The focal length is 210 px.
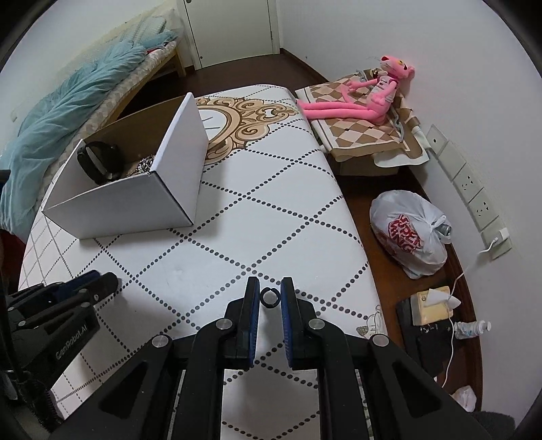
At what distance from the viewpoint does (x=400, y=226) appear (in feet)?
1.462

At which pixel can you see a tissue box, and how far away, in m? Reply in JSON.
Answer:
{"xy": [430, 305], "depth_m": 0.406}

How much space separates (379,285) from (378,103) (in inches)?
21.03

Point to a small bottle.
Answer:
(473, 328)

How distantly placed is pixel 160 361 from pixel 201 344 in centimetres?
1.6

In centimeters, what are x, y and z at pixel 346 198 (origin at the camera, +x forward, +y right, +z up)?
(69.6, 26.9, 11.0)

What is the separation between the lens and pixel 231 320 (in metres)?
0.076

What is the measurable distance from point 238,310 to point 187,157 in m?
0.137

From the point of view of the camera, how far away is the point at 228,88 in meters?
1.250

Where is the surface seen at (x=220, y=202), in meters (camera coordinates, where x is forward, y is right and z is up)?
(0.182, -0.044, 0.024)

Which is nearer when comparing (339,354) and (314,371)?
(339,354)

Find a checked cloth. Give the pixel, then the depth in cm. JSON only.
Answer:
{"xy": [366, 132], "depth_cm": 54.3}

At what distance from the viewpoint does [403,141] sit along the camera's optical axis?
52.6 cm

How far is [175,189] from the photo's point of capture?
0.139 m

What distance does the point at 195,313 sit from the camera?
138 millimetres

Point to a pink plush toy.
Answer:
[369, 95]

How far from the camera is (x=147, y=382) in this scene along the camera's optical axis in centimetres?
4.0

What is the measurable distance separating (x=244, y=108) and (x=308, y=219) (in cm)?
20.1

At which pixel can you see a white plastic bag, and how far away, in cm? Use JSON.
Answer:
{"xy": [410, 234], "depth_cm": 42.2}

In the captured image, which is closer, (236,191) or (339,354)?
(339,354)

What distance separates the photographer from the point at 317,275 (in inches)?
5.66

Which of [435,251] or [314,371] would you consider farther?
[435,251]
